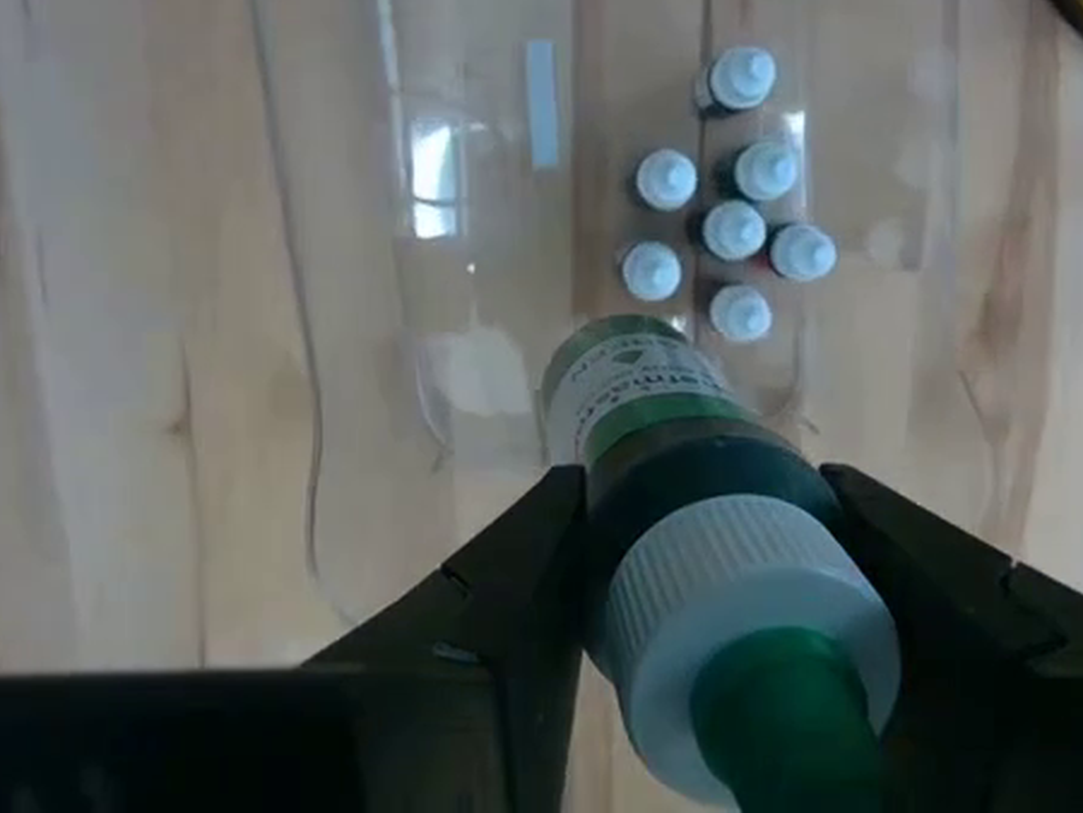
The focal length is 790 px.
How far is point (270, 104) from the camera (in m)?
0.25
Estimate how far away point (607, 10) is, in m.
0.26
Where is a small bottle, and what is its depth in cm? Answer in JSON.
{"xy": [735, 82], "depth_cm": 23.0}
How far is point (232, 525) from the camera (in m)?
0.28
